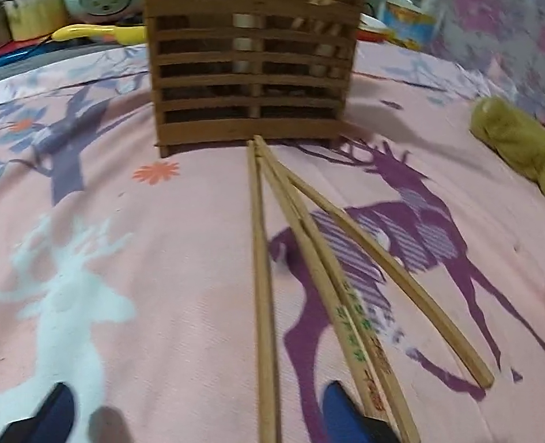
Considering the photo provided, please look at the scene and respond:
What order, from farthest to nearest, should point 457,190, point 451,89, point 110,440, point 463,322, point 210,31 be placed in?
point 451,89 > point 457,190 > point 210,31 > point 463,322 > point 110,440

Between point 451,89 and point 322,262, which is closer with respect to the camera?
point 322,262

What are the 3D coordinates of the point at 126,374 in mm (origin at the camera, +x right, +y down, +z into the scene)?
(-56, 58, 119)

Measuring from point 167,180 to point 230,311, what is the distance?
0.10 metres

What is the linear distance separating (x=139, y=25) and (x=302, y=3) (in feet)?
1.37

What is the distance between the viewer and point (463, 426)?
12.3 centimetres

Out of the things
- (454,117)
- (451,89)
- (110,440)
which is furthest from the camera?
(451,89)

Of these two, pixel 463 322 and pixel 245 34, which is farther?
pixel 245 34

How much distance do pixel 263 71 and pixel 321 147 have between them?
0.08m

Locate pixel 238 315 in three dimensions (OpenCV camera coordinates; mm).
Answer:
(-14, 40, 149)

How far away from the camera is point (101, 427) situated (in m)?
0.10

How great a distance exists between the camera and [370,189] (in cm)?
23.9

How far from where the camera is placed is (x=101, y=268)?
0.511 ft

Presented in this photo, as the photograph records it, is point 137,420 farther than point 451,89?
No

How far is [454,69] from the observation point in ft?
1.91

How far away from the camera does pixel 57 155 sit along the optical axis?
0.23 m

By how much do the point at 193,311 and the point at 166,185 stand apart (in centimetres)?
9.6

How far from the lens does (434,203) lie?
0.24 metres

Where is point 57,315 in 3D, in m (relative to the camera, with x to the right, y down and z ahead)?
(-0.095, 0.039, 0.132)

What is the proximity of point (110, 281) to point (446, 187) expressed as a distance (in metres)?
0.24

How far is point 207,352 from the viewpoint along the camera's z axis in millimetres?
133

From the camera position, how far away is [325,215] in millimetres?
209

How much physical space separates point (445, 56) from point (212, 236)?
0.75 metres
